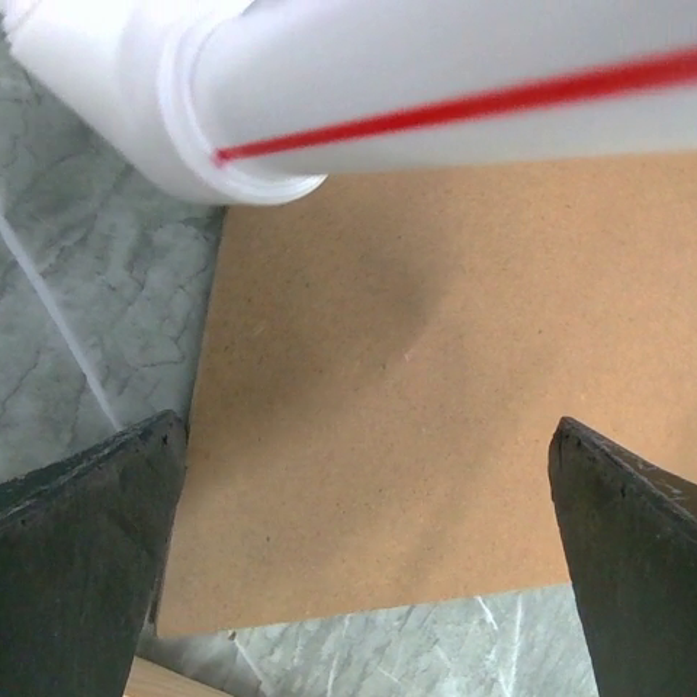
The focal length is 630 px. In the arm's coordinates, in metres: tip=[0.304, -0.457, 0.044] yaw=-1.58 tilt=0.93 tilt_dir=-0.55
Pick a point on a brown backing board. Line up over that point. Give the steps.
Brown backing board: pixel (453, 305)
Going straight down, the gripper lands at: (313, 405)
Error right in the picture ≈ 0.047 m
Error up in the picture ≈ 0.026 m
Picture right, in the arm's axes = (cos(yaw), sin(yaw)) = (cos(-1.58), sin(-1.58)) = (-0.009, -1.000)
Picture up, in the arm's axes = (-sin(yaw), cos(yaw)) = (1.000, -0.009)
Move = error right × picture right + error up × picture up = 0.047 × (-0.009, -1.000) + 0.026 × (1.000, -0.009) = (0.026, -0.047) m
New position = tip + move = (0.304, -0.457) + (0.026, -0.047) = (0.330, -0.504) m
Length of the move = √(0.026² + (-0.047)²) = 0.054 m
Lined up already (within 0.02 m)? 0.054 ≥ 0.02, so no
